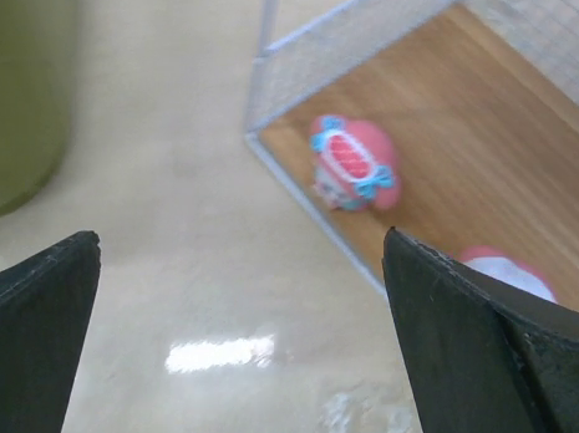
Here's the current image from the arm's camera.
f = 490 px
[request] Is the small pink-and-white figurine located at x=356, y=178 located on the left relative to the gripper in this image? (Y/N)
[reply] N
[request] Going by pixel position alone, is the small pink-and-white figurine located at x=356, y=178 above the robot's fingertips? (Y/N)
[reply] Y.
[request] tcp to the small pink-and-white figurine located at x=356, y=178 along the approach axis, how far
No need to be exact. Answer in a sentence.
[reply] The fingertips would come level with the small pink-and-white figurine located at x=356, y=178 after a forward move of 71 millimeters.
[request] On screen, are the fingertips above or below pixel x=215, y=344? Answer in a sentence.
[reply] In the 2D image, the fingertips are above pixel x=215, y=344.
